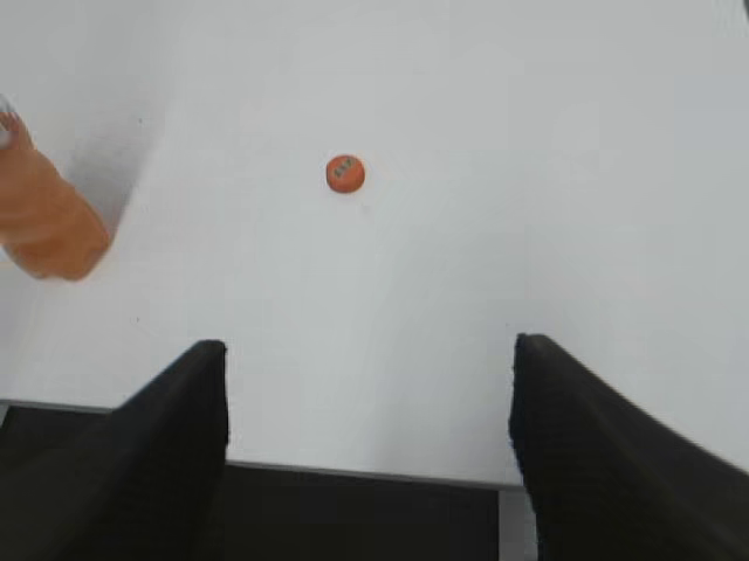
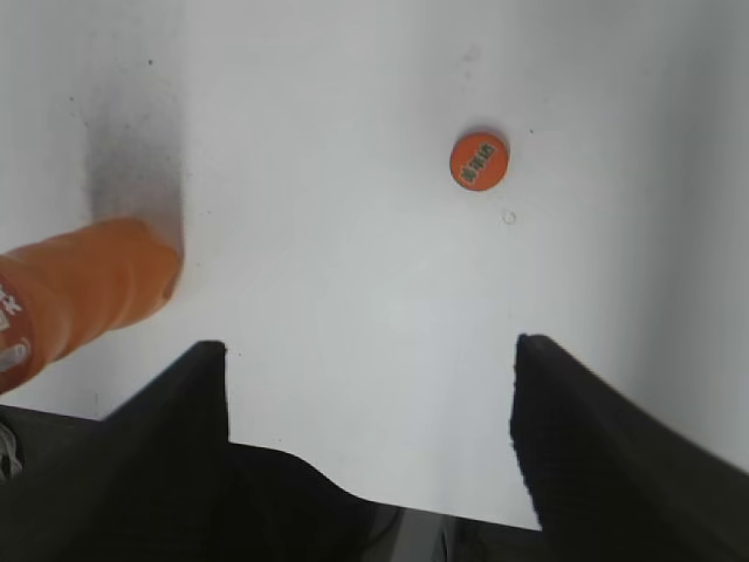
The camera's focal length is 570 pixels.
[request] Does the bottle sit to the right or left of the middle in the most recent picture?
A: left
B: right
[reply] A
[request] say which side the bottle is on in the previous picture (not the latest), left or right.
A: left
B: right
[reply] A
